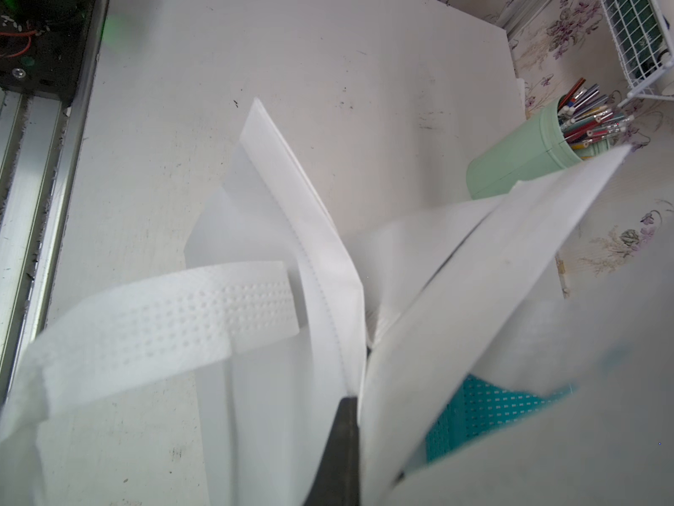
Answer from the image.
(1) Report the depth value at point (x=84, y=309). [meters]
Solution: Close to 0.072 m.
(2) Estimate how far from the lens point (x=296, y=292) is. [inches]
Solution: Around 3.9 in.
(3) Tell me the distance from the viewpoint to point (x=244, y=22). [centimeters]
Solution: Estimated at 40.7 cm.
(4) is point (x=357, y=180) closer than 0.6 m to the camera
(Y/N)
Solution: Y.
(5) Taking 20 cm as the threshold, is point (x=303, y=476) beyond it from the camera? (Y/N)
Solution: N.
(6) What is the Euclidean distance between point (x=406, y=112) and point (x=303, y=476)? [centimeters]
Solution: About 47.9 cm, straight-line.
